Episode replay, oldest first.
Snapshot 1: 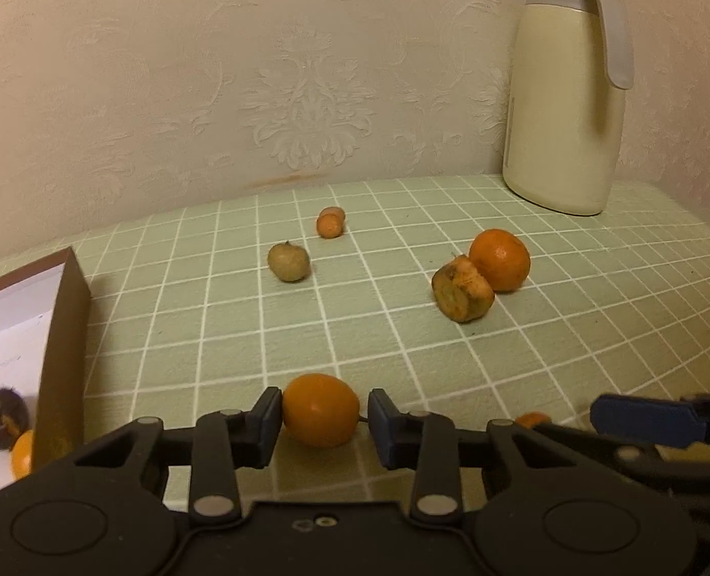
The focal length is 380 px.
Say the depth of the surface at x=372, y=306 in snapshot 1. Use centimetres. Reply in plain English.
Measured from the camera, the surface at x=372, y=306 in snapshot 1 is 23.3 centimeters away.
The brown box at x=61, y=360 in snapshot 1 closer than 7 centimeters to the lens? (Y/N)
N.
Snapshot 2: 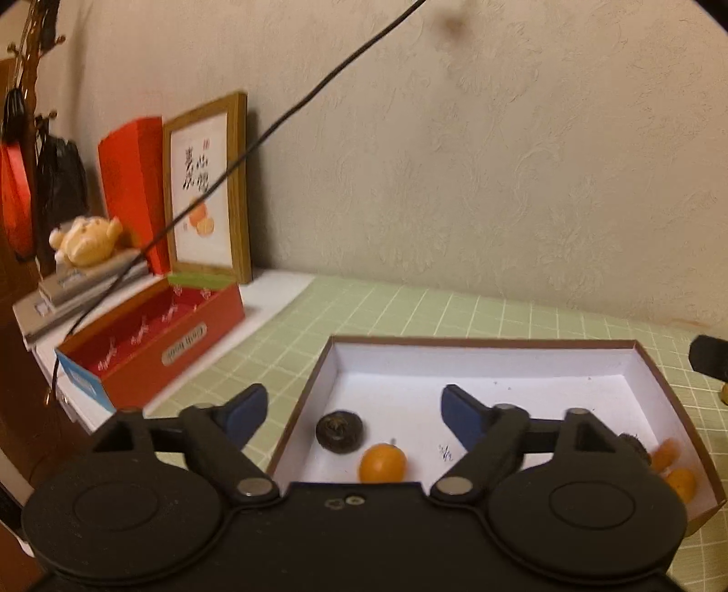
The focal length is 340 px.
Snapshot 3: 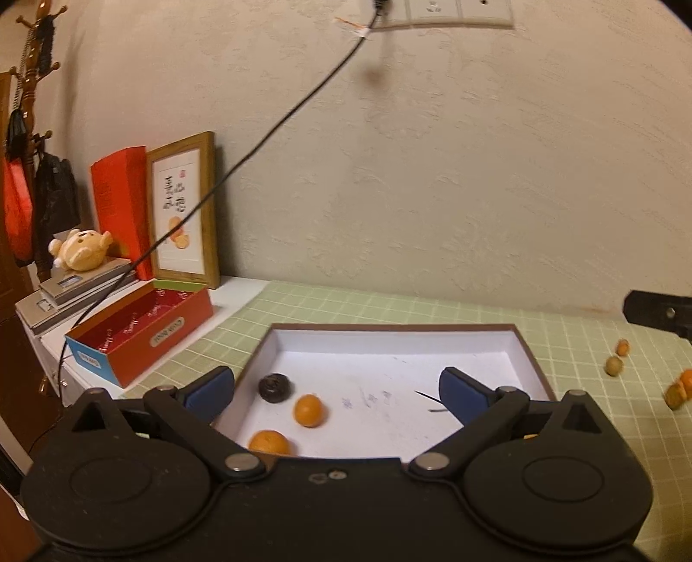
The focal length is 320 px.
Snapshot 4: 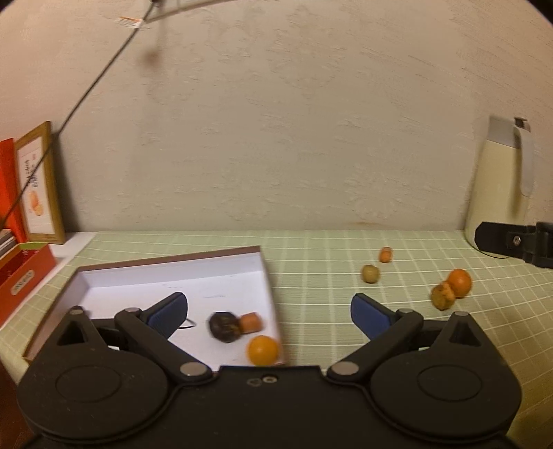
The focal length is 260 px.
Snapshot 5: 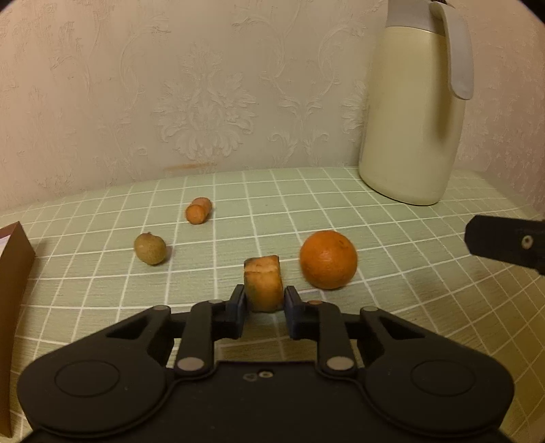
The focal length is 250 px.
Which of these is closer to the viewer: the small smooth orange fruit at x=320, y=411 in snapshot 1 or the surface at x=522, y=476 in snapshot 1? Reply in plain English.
Depth-wise, of the small smooth orange fruit at x=320, y=411 in snapshot 1 and the surface at x=522, y=476 in snapshot 1, the nearer is the surface at x=522, y=476 in snapshot 1.
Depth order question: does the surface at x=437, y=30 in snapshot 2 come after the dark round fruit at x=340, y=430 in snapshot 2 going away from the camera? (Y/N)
Y.
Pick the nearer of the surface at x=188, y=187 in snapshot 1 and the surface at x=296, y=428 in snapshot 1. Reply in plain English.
Weighing the surface at x=188, y=187 in snapshot 1 against the surface at x=296, y=428 in snapshot 1 for camera distance, the nearer is the surface at x=296, y=428 in snapshot 1.
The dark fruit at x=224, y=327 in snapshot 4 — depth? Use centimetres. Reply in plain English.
The camera sees the dark fruit at x=224, y=327 in snapshot 4 at a depth of 26.9 centimeters.
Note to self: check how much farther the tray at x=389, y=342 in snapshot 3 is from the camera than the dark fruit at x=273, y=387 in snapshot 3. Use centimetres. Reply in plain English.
The camera's distance to the tray at x=389, y=342 in snapshot 3 is greater than its distance to the dark fruit at x=273, y=387 in snapshot 3 by 6.6 centimeters.
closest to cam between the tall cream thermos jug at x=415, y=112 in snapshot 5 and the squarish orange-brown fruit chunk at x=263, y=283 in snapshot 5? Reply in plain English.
Of the two, the tall cream thermos jug at x=415, y=112 in snapshot 5 and the squarish orange-brown fruit chunk at x=263, y=283 in snapshot 5, the one nearest the camera is the squarish orange-brown fruit chunk.
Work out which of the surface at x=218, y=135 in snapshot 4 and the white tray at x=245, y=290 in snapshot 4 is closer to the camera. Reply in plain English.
Between the white tray at x=245, y=290 in snapshot 4 and the surface at x=218, y=135 in snapshot 4, the nearer to the camera turns out to be the white tray at x=245, y=290 in snapshot 4.
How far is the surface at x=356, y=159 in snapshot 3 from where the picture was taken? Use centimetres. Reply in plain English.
Looking through the camera, the surface at x=356, y=159 in snapshot 3 is about 52.9 centimeters away.
